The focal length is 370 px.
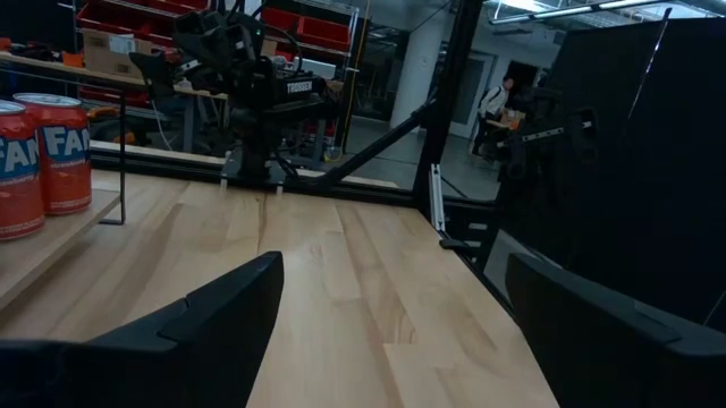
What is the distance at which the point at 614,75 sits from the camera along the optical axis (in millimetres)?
2190

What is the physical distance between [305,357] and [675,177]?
1.996 meters

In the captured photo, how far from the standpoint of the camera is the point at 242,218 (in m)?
0.605

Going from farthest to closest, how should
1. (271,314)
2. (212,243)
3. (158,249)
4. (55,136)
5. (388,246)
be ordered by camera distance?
(388,246) → (212,243) → (158,249) → (55,136) → (271,314)

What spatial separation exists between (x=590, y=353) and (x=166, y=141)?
133.99 inches

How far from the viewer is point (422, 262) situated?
58.8 cm

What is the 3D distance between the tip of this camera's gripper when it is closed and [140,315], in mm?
346

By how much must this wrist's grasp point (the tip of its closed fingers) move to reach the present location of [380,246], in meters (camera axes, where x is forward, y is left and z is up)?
(0.501, -0.015, -0.045)

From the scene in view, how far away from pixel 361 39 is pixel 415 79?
870 mm

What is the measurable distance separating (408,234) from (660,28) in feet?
7.395

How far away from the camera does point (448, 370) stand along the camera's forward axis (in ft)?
1.225

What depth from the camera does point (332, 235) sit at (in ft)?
2.019

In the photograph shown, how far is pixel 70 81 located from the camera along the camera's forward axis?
7.799ft

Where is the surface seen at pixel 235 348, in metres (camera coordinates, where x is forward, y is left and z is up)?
(0.077, 0.027, -0.030)

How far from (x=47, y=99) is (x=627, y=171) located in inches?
89.78

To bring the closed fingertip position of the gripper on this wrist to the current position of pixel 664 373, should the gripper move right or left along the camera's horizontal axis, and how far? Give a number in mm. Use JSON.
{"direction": "right", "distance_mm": 37}

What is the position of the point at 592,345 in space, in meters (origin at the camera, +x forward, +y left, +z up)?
(0.073, -0.045, -0.027)

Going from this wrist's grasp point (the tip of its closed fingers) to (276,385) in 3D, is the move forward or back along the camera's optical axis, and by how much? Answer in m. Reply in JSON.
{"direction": "forward", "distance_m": 0.202}

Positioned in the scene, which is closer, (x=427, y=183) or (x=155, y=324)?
(x=155, y=324)

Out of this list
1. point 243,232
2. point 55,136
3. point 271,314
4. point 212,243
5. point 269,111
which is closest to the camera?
point 271,314

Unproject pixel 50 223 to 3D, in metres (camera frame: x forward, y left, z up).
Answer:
(0.386, 0.334, -0.017)

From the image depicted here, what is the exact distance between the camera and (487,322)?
1.532ft

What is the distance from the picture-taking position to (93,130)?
6.314ft

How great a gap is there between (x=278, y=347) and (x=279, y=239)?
0.228 m

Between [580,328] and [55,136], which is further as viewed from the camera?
[55,136]

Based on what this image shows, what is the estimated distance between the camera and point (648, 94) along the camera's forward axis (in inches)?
75.84

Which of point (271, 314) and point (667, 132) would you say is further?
point (667, 132)
